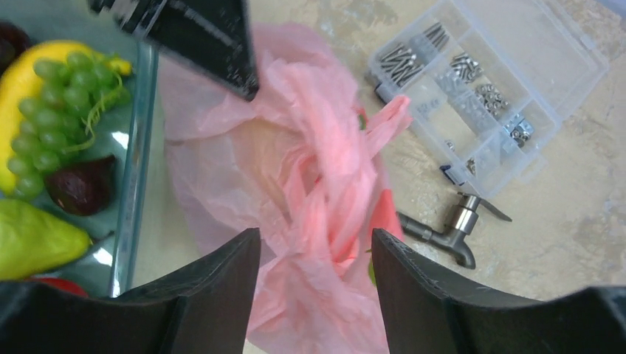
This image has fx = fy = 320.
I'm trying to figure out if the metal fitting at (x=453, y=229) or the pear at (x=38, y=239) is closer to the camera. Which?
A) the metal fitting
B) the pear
B)
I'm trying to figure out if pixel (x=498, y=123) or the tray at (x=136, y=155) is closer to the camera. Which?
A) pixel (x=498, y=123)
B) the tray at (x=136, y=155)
B)
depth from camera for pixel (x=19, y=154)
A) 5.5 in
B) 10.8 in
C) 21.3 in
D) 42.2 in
B)
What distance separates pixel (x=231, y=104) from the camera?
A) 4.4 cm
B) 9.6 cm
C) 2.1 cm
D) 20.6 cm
D)
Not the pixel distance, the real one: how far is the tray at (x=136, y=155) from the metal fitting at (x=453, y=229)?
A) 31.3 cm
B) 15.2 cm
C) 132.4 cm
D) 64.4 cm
A)
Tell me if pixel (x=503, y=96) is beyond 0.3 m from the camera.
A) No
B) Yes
B)
